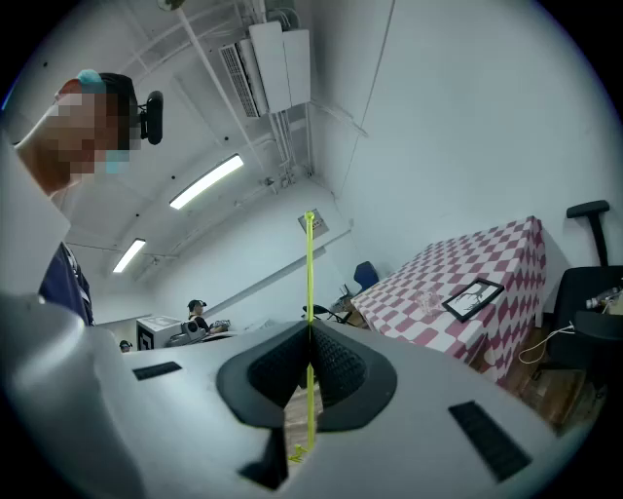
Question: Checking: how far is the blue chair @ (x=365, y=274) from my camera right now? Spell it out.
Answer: Two hundred thirty-nine centimetres

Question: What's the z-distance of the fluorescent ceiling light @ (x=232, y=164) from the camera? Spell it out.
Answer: One hundred sixty-five centimetres

